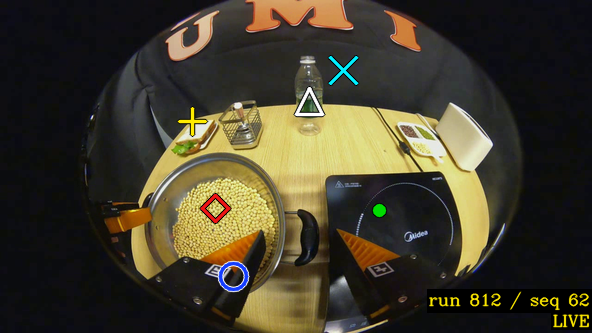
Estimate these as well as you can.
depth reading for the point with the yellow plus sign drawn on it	550 millimetres
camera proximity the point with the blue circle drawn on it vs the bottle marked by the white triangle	The point with the blue circle drawn on it
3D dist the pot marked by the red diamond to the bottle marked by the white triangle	315 millimetres
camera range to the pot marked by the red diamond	249 millimetres
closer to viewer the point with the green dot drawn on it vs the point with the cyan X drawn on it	The point with the green dot drawn on it
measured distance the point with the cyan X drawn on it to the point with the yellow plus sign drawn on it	684 millimetres
